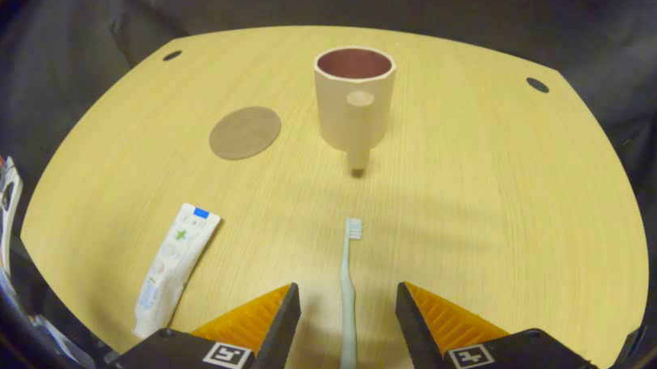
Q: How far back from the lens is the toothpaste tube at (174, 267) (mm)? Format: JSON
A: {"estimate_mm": 191}
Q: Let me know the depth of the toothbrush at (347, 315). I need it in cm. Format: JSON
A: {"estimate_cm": 17.6}
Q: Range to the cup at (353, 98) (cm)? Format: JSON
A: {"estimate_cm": 17.9}
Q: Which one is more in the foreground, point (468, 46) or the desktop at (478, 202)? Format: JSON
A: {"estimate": "desktop at (478, 202)"}
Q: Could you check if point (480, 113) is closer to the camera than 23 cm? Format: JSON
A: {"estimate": false}
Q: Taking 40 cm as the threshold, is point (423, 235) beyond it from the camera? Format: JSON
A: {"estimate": false}
